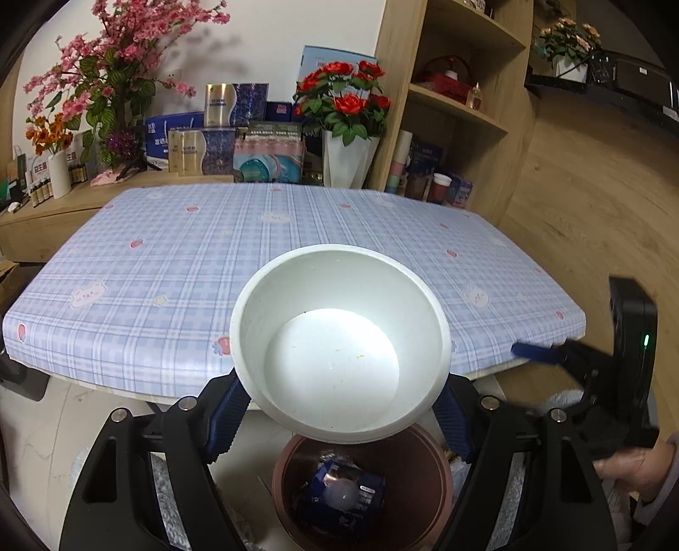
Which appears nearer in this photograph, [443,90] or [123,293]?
[123,293]

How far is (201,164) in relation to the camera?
0.74m

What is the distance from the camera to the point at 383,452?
0.43 m

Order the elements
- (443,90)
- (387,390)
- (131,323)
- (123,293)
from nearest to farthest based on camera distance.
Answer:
(387,390) → (131,323) → (123,293) → (443,90)

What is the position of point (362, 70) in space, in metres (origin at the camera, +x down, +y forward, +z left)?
(-0.592, 0.550, -0.070)

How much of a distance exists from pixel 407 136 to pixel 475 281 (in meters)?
0.51

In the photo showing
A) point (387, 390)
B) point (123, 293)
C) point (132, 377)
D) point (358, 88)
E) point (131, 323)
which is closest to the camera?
point (387, 390)

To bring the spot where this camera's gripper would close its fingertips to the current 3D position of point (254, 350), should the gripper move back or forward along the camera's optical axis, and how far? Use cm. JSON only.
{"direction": "back", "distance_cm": 3.1}

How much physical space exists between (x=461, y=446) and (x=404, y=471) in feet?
1.50

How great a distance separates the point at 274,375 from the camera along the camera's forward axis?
0.11 meters

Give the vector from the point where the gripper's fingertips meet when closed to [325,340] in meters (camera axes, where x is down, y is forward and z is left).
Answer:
(-0.005, 0.000, 0.006)

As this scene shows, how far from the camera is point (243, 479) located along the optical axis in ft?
1.52

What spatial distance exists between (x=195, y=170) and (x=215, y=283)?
663 mm

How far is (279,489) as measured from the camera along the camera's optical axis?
10.04 inches

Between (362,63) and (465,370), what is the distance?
0.76 m

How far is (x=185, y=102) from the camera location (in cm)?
72.8

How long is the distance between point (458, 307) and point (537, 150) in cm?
78.9

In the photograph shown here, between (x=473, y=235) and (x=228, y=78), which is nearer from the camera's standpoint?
(x=473, y=235)

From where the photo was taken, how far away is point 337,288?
13.4 centimetres

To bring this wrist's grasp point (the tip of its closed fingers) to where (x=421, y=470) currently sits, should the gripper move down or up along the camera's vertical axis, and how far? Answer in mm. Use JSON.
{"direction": "down", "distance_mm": 288}

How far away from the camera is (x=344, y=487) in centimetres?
38.4

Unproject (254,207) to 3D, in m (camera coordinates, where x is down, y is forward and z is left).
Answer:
(-0.160, 0.525, 0.178)

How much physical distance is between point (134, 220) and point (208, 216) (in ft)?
0.58

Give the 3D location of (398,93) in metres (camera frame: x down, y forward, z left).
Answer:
(-0.527, 0.577, -0.171)

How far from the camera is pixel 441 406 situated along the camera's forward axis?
0.09 metres

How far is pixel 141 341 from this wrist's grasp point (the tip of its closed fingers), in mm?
232

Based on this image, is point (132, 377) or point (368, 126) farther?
point (368, 126)
